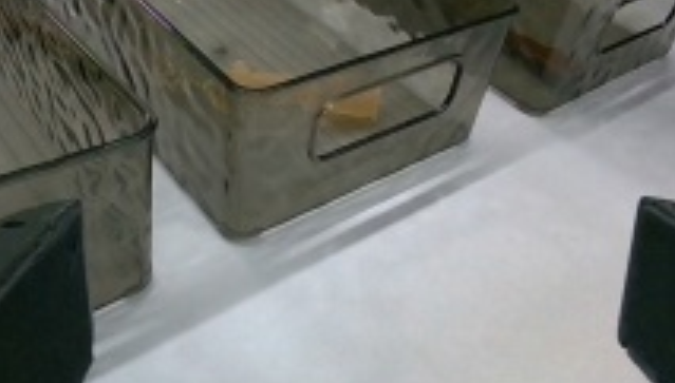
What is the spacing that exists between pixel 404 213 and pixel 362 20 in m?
0.138

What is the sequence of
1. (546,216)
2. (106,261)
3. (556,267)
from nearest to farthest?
(106,261), (556,267), (546,216)

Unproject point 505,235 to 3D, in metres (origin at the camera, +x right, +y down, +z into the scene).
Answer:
(0.075, 0.020, 0.312)

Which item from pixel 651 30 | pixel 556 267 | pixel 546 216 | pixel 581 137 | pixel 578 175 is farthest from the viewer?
pixel 651 30

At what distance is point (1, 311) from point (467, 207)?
0.269 metres

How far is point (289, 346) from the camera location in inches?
9.87

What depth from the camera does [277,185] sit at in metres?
0.274

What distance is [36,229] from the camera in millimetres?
84

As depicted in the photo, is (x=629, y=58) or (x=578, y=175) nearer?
(x=578, y=175)

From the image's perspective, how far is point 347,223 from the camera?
30.3cm

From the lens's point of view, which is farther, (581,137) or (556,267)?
(581,137)

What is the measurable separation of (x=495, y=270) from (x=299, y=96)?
115 mm

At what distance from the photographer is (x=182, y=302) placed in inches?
10.15

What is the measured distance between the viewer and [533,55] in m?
0.372

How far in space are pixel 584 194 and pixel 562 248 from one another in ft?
0.149

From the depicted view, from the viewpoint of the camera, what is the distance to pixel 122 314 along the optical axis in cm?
24.9

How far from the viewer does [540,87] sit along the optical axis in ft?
1.240

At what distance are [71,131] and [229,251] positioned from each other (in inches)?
3.27

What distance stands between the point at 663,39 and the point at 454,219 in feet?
0.746

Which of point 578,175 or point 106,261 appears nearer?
point 106,261

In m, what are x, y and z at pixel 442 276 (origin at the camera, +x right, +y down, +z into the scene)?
(0.043, 0.035, 0.287)

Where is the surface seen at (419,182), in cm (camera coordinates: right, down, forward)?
(3.9, -0.5, 33.1)

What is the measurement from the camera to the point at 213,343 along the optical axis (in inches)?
9.70
